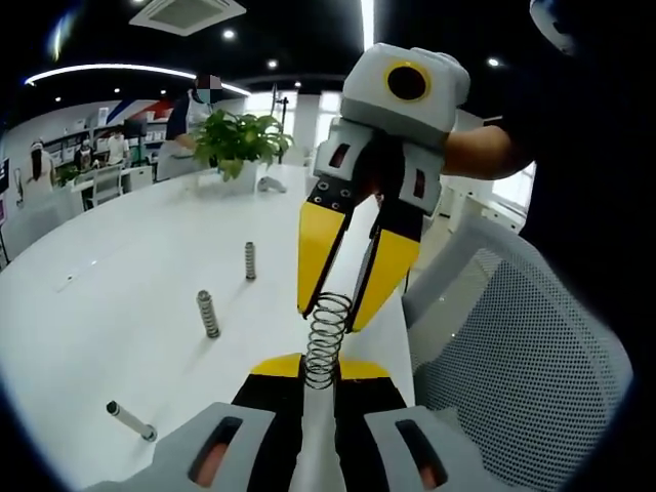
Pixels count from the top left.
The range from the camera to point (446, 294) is 25.9 centimeters.
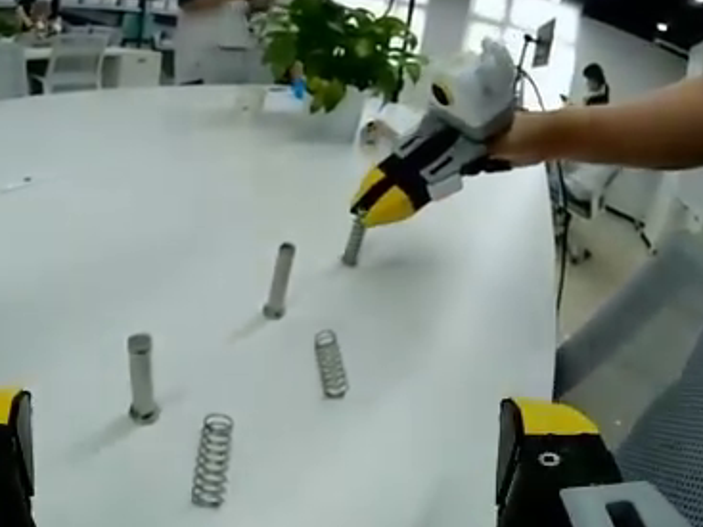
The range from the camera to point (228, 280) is 32.2 centimeters.
